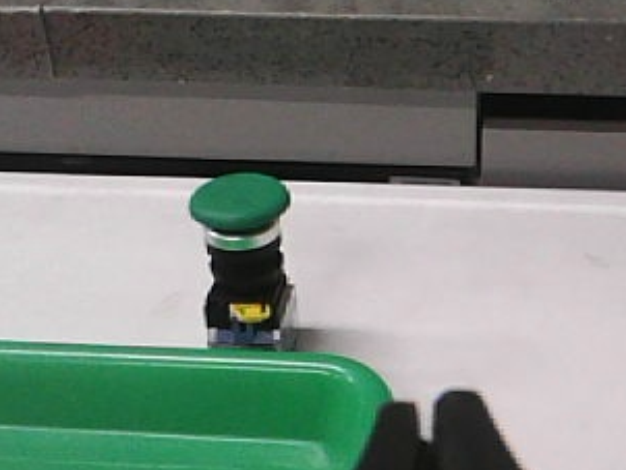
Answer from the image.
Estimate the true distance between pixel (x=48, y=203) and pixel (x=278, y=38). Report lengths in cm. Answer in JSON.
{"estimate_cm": 15.5}
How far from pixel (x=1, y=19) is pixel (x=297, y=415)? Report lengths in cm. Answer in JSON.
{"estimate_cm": 28.6}
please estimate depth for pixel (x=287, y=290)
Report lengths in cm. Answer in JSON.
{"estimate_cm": 41.3}
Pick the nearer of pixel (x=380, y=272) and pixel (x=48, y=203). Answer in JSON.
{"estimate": "pixel (x=380, y=272)"}
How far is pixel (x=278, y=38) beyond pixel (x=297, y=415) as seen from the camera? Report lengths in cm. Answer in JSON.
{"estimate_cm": 13.8}
